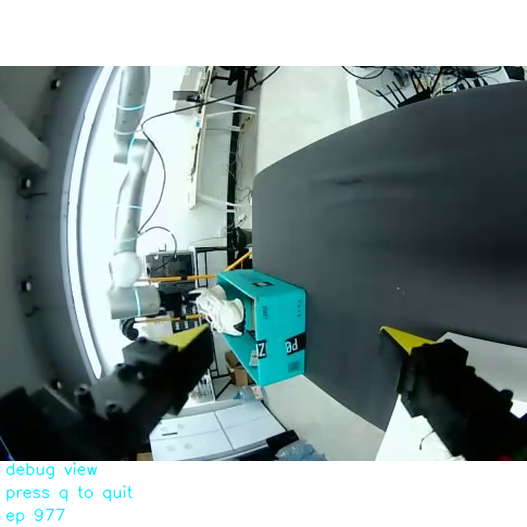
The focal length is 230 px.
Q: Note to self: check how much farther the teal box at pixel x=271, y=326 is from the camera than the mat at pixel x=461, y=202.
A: 35.8 centimeters
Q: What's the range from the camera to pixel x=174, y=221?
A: 306.3 centimeters
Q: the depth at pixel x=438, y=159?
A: 25.9 centimeters
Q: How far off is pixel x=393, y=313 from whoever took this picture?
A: 37.5 centimeters
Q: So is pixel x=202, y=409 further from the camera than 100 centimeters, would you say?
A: yes
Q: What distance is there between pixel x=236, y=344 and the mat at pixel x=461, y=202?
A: 85.9 centimeters
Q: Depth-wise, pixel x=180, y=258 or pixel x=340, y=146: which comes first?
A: pixel x=340, y=146
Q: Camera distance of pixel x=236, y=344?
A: 87.3 centimeters
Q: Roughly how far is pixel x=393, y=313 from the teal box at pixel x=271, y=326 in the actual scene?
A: 32.3 centimeters
